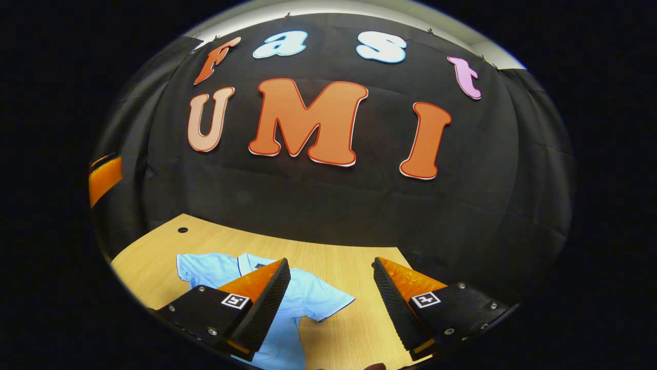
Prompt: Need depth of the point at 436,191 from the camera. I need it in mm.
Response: 516

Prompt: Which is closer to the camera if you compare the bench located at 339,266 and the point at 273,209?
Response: bench located at 339,266

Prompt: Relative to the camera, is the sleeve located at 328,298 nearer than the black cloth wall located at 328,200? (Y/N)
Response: Y

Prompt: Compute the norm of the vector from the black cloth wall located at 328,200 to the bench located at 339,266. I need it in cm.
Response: 25.4

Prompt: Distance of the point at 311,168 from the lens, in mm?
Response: 502

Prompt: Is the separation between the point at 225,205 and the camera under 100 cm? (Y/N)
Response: Y

